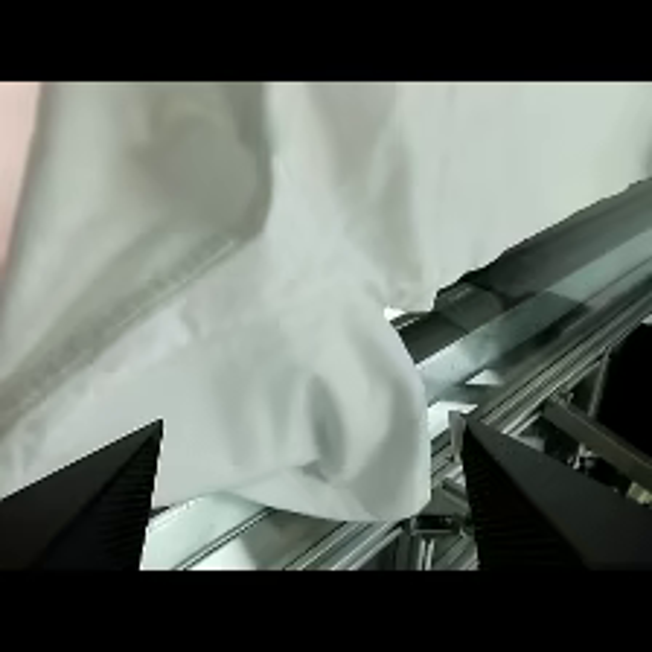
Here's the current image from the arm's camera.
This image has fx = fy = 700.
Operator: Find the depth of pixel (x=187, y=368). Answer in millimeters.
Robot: About 281 mm.
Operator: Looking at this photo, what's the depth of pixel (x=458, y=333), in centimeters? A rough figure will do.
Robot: About 46 cm.
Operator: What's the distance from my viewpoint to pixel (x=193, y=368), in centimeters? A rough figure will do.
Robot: About 28 cm.
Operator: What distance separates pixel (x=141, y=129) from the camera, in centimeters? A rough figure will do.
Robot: About 23 cm.
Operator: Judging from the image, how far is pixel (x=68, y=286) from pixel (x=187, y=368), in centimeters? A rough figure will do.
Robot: About 6 cm.
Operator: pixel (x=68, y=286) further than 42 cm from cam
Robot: No.
